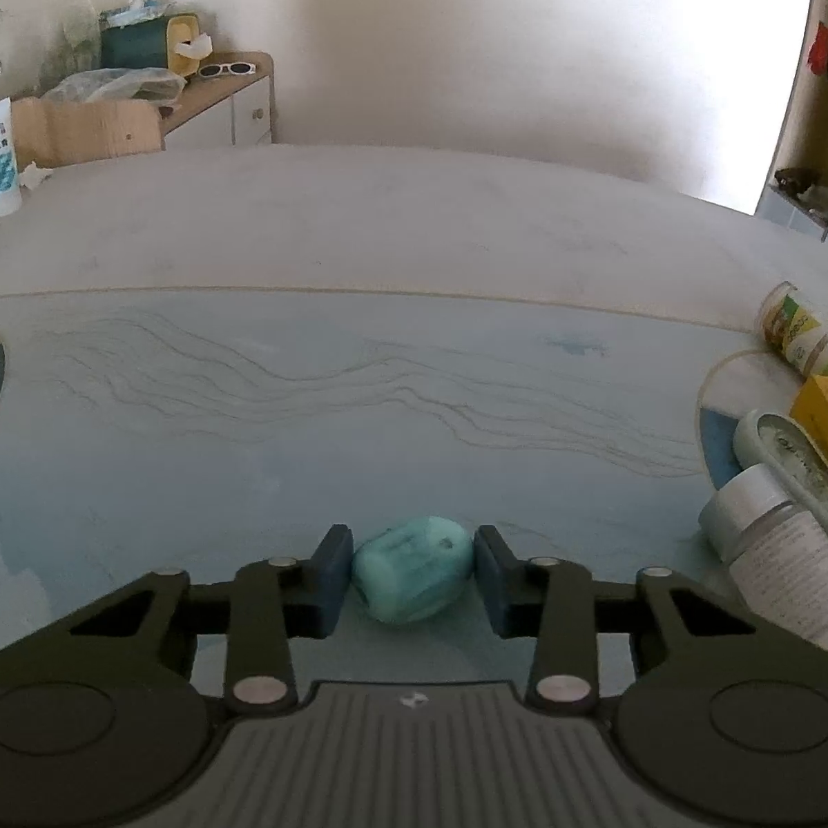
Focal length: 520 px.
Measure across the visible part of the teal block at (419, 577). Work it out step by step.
Real size ≈ 2.7 cm
Endpoints: (399, 524), (434, 615)
Size in the image = √((434 − 399)² + (615 − 524)²) = 97 px
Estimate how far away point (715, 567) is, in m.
0.170
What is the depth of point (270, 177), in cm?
41.3
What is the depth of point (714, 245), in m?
0.403
